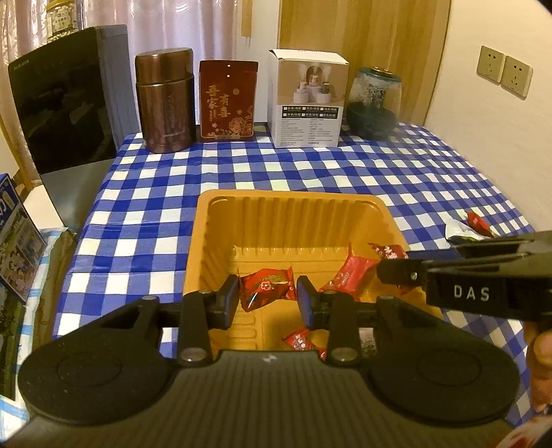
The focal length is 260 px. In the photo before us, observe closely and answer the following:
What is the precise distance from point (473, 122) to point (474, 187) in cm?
21.5

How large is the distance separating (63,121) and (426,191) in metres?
0.881

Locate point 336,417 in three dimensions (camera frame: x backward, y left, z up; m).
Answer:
(-0.039, -0.014, -0.040)

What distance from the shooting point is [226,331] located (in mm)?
224

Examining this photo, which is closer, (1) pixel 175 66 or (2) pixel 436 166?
(1) pixel 175 66

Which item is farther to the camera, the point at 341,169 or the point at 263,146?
the point at 263,146

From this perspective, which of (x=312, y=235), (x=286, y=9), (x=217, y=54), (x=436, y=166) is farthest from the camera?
(x=217, y=54)

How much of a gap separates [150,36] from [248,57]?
0.682 meters

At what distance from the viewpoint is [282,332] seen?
229 millimetres

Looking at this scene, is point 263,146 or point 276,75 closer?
point 276,75

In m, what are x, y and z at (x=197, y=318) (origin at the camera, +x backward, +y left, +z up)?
(-0.079, 0.024, -0.033)

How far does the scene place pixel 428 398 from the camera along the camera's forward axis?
0.038m

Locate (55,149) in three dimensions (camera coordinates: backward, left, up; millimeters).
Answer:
(-532, 616, 200)

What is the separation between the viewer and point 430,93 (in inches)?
24.21

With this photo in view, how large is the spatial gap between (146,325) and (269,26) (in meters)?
0.660

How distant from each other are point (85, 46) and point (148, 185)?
43.3 cm

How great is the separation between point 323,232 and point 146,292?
8.40 inches

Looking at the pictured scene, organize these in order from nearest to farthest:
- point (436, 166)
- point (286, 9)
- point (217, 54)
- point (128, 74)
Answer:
point (286, 9) < point (436, 166) < point (128, 74) < point (217, 54)

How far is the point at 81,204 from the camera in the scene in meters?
0.666

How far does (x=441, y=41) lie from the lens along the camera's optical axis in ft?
1.614

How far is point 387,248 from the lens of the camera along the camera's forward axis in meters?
0.191

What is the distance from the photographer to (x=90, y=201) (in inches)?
26.26

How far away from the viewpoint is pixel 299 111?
0.451 metres
